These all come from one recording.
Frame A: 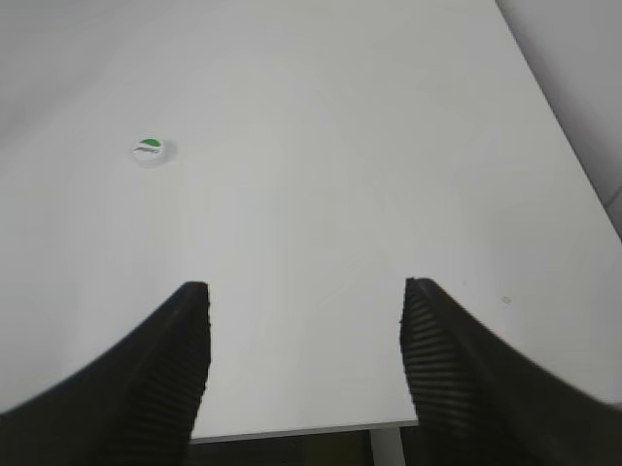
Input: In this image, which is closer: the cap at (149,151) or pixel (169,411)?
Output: Pixel (169,411).
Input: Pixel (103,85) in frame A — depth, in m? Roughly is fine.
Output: 0.53 m.
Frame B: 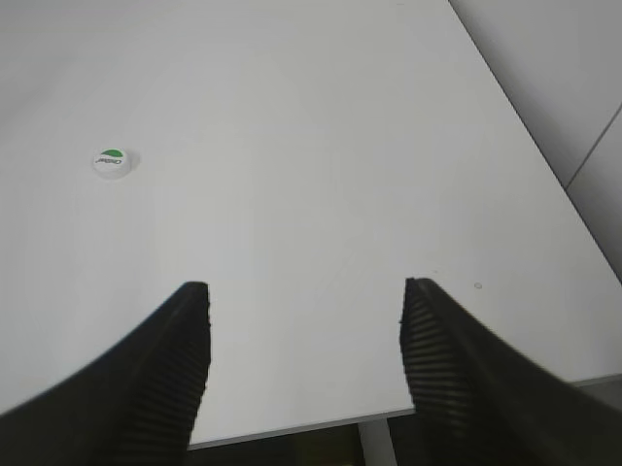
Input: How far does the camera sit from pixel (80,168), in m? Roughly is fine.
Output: 0.45 m.
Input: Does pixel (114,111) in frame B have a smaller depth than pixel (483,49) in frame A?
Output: Yes.
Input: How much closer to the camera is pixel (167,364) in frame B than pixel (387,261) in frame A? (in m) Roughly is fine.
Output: 0.31 m.
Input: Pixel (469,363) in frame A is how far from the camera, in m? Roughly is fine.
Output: 0.08 m.
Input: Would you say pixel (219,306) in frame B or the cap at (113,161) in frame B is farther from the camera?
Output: The cap at (113,161) in frame B.
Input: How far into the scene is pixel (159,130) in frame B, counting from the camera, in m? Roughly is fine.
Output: 0.49 m.
